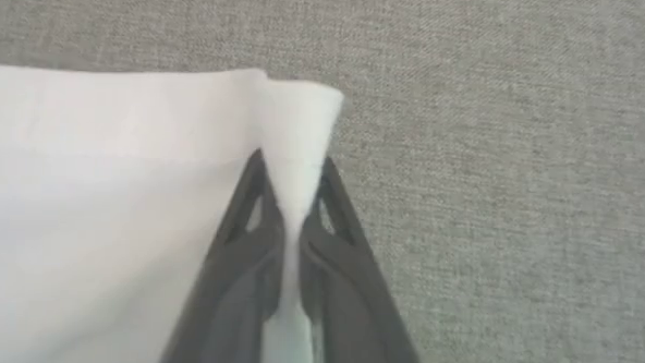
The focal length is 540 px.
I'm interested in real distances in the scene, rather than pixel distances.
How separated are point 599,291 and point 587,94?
0.048 metres

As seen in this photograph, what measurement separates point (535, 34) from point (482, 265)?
0.203ft

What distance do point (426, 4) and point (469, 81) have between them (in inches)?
0.91

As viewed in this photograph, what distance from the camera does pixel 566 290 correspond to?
12.7 centimetres

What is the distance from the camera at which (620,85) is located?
14.2 cm

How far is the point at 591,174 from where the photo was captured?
0.134 metres

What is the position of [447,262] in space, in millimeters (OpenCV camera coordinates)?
(27, 17, 125)

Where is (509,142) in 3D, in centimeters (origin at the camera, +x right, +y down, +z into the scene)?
(4.4, -1.0, 13.3)

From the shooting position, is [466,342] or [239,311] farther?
[466,342]

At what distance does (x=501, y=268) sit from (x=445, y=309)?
16mm

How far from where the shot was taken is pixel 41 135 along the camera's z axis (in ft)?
0.372

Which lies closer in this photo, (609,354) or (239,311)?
(239,311)

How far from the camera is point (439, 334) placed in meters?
0.121

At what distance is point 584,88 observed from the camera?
14.0cm

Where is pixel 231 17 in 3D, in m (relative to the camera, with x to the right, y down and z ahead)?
(-0.023, -0.041, 0.130)

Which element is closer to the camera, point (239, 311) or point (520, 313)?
point (239, 311)

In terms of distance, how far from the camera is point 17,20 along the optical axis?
0.400ft

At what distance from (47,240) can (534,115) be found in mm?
116

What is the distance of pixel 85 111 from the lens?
116mm

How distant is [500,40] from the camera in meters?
0.139

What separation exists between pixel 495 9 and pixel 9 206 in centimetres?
12.7
